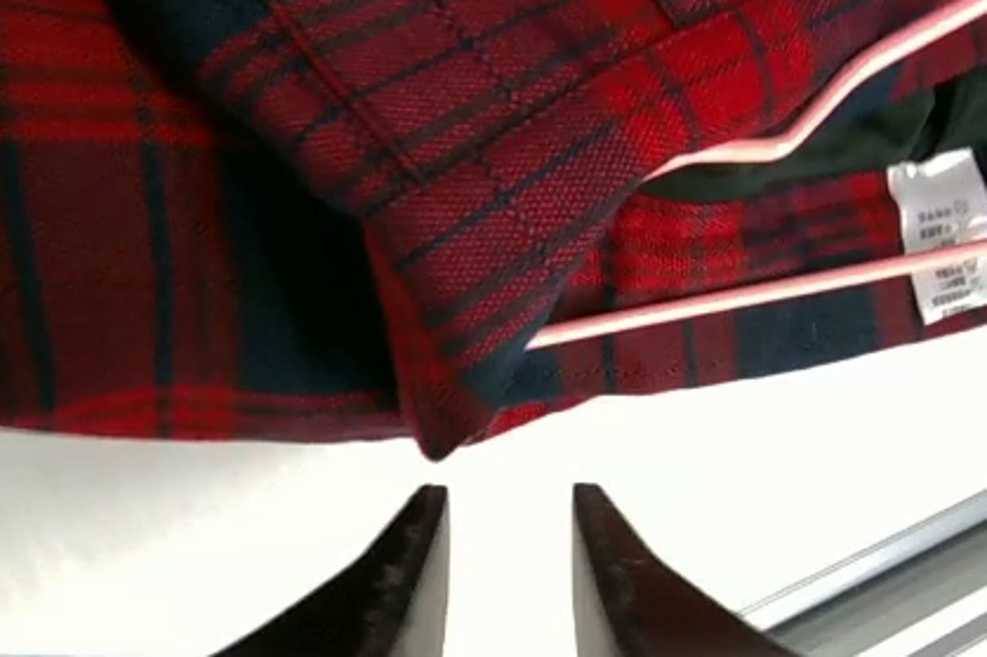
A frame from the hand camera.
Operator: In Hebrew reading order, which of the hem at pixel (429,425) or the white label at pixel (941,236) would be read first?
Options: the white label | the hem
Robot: the white label
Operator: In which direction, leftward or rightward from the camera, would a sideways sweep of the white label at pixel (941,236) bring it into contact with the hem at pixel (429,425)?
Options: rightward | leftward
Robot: leftward
